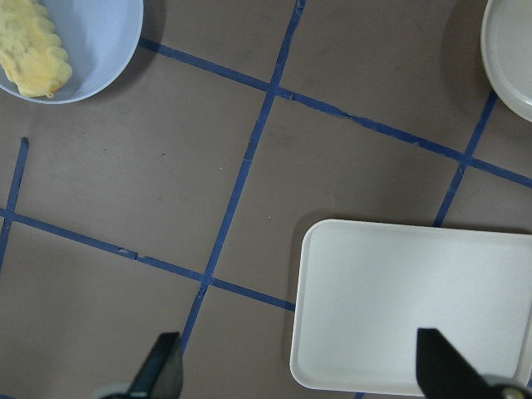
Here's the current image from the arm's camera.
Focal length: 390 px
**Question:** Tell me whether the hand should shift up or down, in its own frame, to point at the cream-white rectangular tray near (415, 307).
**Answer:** down

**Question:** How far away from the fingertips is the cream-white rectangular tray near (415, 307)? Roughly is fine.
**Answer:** 14in

